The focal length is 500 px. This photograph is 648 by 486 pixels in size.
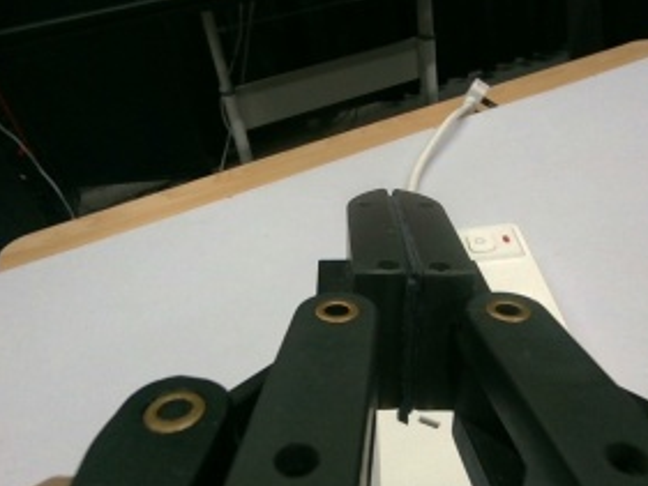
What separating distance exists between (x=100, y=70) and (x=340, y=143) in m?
1.647

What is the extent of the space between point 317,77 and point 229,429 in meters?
1.856

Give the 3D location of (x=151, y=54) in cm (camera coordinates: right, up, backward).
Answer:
(-61.7, 67.8, -185.2)

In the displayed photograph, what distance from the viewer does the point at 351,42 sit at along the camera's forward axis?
2.185m

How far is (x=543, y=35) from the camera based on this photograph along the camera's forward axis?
2473 mm

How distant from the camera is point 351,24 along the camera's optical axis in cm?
215.3

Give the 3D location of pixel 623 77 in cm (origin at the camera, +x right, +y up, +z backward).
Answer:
(31.2, 17.3, -50.3)

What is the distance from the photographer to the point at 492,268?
25.5 cm

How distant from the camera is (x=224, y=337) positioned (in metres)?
0.283

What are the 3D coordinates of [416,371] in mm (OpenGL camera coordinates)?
(17, -23, -88)

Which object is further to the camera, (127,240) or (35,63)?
(35,63)

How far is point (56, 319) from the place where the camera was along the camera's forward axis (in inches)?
12.95

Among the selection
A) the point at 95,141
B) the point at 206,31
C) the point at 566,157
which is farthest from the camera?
the point at 95,141

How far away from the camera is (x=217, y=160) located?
6.862 feet

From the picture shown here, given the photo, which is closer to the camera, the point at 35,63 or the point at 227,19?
the point at 35,63

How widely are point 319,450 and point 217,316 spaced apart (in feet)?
0.837

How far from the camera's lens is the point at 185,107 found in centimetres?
195.9

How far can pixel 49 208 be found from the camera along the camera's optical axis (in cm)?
183.0

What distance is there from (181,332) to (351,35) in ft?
6.930

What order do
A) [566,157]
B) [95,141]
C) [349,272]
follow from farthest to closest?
[95,141]
[566,157]
[349,272]

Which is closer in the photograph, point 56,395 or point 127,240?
point 56,395

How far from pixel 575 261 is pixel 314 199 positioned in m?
0.198

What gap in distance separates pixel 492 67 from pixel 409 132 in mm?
2261
